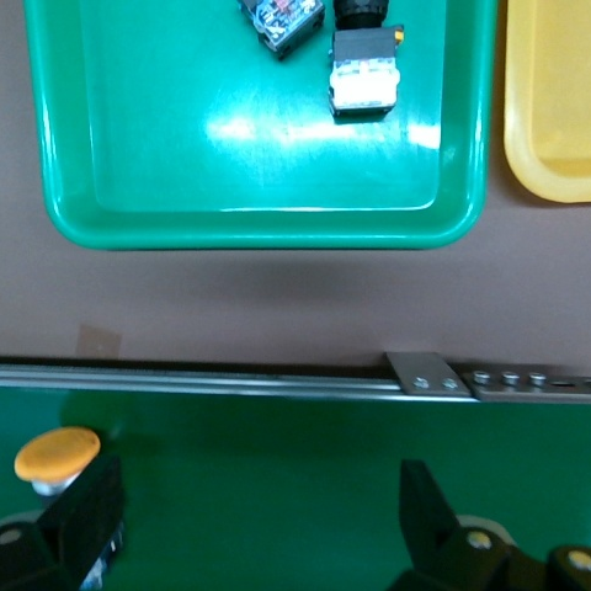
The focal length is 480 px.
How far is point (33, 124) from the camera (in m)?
0.29
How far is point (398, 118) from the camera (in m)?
0.28
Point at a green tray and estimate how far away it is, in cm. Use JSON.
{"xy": [185, 140], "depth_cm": 28.9}
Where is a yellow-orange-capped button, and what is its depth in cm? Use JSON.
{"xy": [59, 454], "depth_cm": 23.8}
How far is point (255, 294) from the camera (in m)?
0.31
